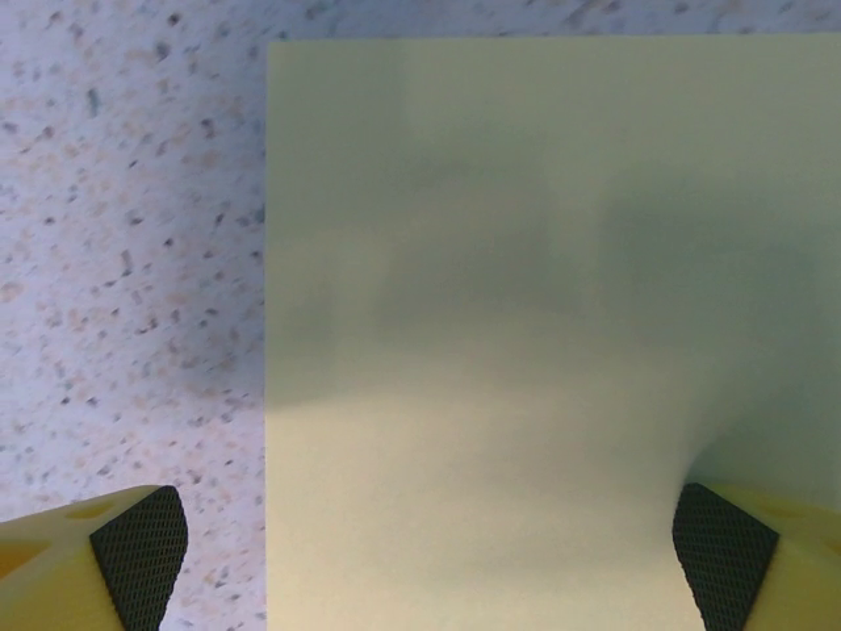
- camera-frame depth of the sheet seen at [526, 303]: 0.094 metres
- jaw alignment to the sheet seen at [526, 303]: Right by 0.017 metres; up by 0.034 metres
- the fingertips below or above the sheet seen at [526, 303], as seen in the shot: Below
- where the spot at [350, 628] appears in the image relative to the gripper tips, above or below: Below
